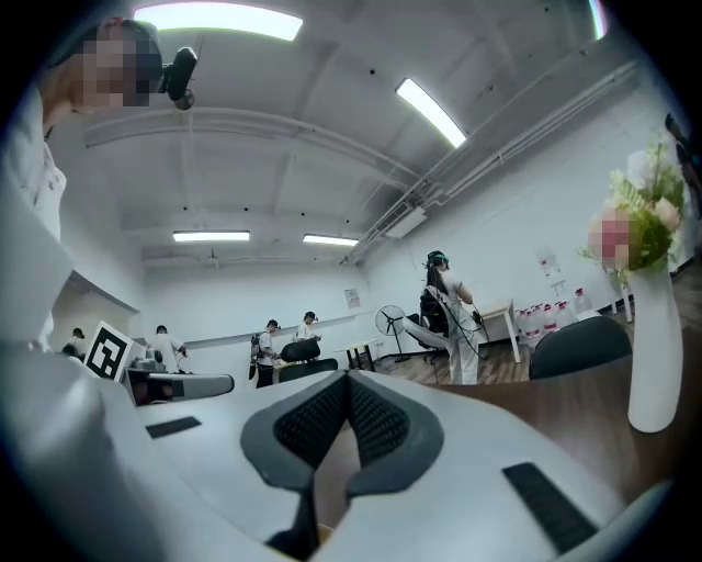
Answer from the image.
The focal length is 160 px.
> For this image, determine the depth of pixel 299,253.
The camera is 3896 millimeters from pixel 299,253.
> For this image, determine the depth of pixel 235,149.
The camera is 1491 millimeters from pixel 235,149.
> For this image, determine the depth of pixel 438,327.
The camera is 1357 millimeters from pixel 438,327.
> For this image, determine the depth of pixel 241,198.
The camera is 2177 millimeters from pixel 241,198.
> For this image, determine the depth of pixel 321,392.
The camera is 84 millimeters from pixel 321,392.
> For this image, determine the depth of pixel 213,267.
The camera is 2924 millimeters from pixel 213,267.
